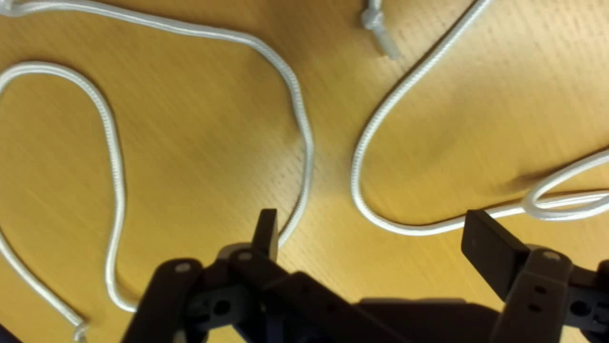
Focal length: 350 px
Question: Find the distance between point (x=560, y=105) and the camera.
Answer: 202 mm

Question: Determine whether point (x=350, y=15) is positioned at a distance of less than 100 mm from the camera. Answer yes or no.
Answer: no

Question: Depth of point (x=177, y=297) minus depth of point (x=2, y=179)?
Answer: -147 mm

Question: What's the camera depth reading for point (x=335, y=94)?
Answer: 206 mm

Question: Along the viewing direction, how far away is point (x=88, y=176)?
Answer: 236 mm

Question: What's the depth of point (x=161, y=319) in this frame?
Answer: 85 mm

